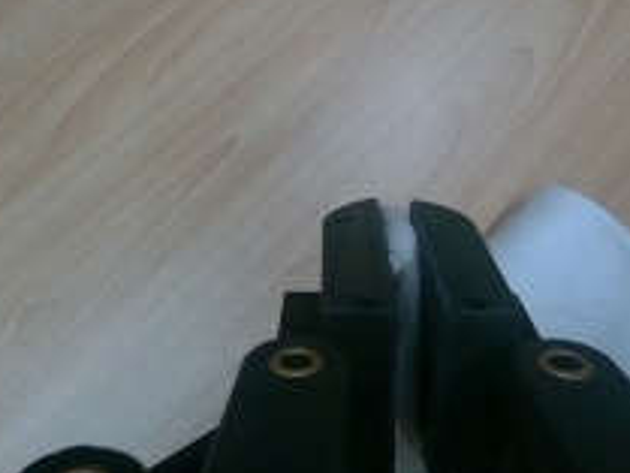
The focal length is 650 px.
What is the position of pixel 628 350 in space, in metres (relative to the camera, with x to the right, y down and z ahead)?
(0.107, 0.039, 0.223)

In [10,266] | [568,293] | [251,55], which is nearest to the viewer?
[568,293]

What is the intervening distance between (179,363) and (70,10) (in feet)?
0.576

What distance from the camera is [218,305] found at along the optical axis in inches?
9.57

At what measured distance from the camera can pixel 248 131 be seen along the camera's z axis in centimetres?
27.0

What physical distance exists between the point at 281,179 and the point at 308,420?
0.664ft

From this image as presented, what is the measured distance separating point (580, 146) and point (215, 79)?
0.154 m

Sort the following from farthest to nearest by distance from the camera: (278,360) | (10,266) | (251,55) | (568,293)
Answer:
(251,55)
(10,266)
(568,293)
(278,360)

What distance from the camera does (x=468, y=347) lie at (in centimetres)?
7.6

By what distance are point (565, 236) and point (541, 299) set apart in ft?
0.083

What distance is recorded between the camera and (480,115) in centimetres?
26.6

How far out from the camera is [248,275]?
247 millimetres

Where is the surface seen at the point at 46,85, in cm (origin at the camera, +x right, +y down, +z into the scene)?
(-11.7, -6.6, 28.4)

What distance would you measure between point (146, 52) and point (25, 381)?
0.145 meters

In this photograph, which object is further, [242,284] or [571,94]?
[571,94]

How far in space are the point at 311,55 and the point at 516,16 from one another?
0.093 m

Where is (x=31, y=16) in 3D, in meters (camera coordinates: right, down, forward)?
(-0.132, -0.102, 0.299)

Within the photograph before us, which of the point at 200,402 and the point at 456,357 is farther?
the point at 200,402

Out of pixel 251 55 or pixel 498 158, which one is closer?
pixel 498 158

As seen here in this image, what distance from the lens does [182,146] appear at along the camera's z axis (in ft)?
0.883

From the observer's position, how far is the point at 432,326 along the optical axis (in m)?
0.082

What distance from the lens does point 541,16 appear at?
28.2 cm

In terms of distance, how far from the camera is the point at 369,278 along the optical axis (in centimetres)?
8.5
